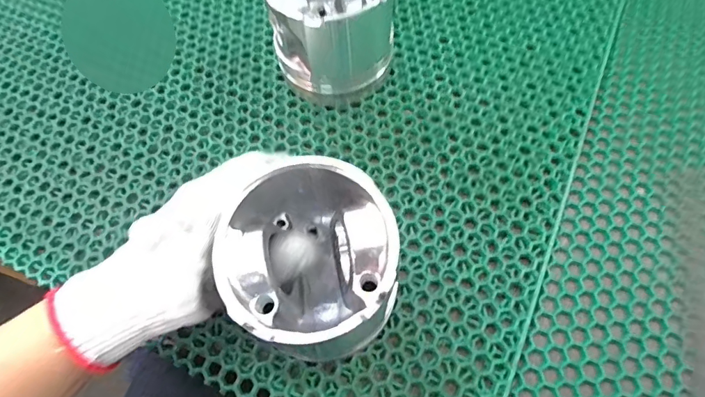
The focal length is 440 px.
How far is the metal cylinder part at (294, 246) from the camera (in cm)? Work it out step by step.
Opposite edges: (311, 155), (311, 362)
Real size ~ 12.1 cm
Size in the image = 362 - 155 = 207 px
Distance from the camera = focal length * real size / size in the image = 440 * 12.1 / 207 = 25.7 cm
